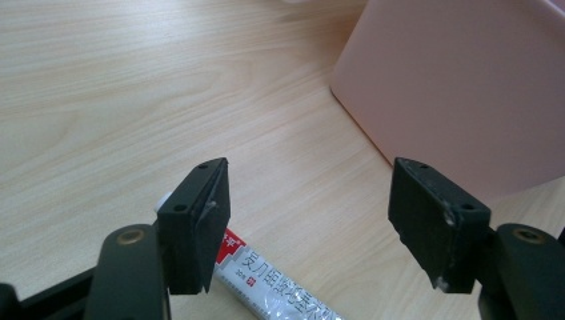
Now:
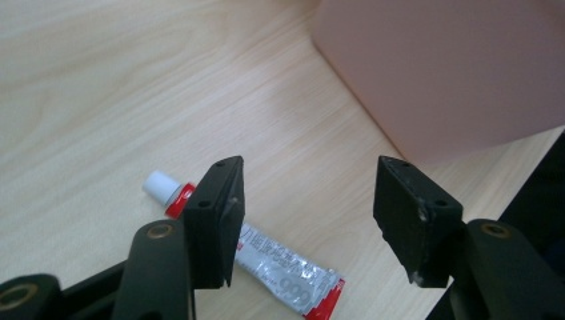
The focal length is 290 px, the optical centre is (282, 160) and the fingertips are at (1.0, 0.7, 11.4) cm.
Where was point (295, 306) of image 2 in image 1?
out of view
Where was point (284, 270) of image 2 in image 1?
[300, 315]
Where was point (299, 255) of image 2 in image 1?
[316, 299]
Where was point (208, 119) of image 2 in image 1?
[227, 151]
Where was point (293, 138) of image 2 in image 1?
[311, 176]
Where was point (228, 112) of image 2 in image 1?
[248, 146]
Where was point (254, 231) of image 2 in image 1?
[269, 266]
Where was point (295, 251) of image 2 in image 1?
[312, 294]
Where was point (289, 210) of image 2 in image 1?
[306, 249]
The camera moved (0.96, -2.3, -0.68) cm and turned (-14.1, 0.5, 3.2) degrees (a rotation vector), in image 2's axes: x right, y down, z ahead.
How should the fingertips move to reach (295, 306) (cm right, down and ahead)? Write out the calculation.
In image 1: out of view, so can't triangulate
Depth ~ 16.3 cm
Right of the camera = (x - centre x) * depth / focal length = (295 - 282) * 16.3 / 290 = 0.7 cm
Down from the camera = (y - centre y) * depth / focal length = (306 - 160) * 16.3 / 290 = 8.2 cm
Offset = (right, down, depth) - fingertips = (0.7, 8.2, 16.3) - (1.0, 0.7, 11.4) = (-0.3, 7.5, 4.9) cm
Between the fingers? no
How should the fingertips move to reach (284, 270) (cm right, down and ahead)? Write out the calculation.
In image 1: (300, 315)
Lens distortion: small
Corrected for the turn = (300, 315) rotated by (14.1, -0.5, -3.2) degrees = (302, 231)
Parallax in y = 231 - 270 = -39 px
Pixels from centre = 231 - 160 = 71 px
Depth = (focal length * move down - pixels from centre * move ahead) / parallax = (290 * (-2.3) - 71 * (-0.68)) / (-39) = (-667 - (-48.28)) / (-39) = -618.72 / (-39) = 15.9 cm
Right of the camera = (x - centre x) * depth / focal length = (284 - 282) * 15.9 / 290 = 0.1 cm
Down from the camera = (y - centre y) * depth / focal length = (270 - 160) * 15.9 / 290 = 6.0 cm
Offset = (right, down, depth) - fingertips = (0.1, 6.0, 15.9) - (1.0, 0.7, 11.4) = (-0.9, 5.3, 4.5) cm
Between the fingers? no
